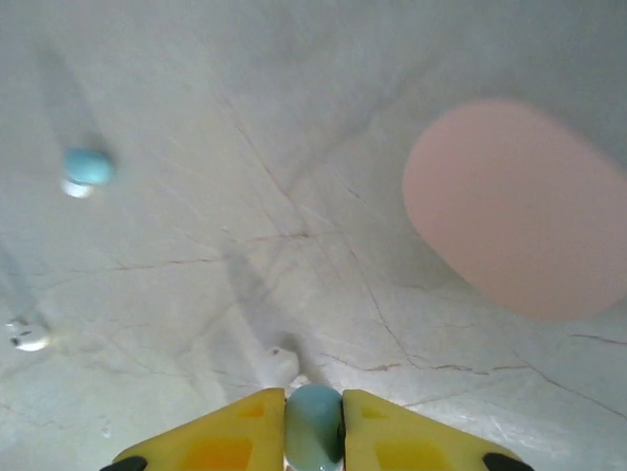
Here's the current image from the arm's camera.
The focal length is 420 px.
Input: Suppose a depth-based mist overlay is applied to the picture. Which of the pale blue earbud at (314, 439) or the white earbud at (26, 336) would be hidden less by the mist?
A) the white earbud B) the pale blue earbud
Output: B) the pale blue earbud
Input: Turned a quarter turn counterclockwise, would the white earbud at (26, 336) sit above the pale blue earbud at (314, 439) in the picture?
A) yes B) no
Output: B) no
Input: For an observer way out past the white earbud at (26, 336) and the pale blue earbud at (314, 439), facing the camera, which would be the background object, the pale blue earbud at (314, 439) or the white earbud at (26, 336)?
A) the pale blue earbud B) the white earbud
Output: A) the pale blue earbud
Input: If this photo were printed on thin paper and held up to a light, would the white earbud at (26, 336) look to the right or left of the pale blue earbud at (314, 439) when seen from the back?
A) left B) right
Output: B) right
